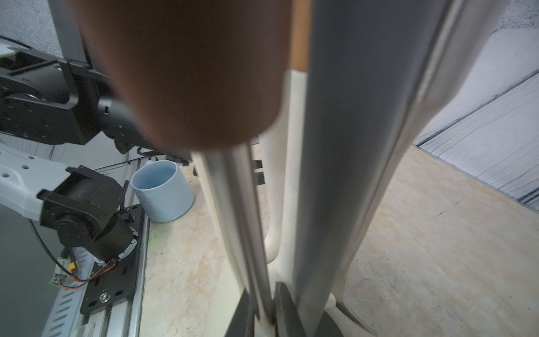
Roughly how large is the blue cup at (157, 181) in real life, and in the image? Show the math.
Physical size ≈ 12.5 cm
Edges: (146, 162), (177, 217)
Size in the image = √((177 - 146)² + (217 - 162)²) = 63 px
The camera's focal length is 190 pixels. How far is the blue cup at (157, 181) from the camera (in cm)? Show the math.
Distance from the camera = focal length · physical size / size in the image = 190 · 12.5 / 63 = 37.7 cm
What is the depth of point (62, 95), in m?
0.171
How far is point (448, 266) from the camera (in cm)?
29.3
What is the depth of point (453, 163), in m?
0.467
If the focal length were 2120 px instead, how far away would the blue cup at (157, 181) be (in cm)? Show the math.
Distance from the camera = focal length · physical size / size in the image = 2120 · 12.5 / 63 = 420.6 cm
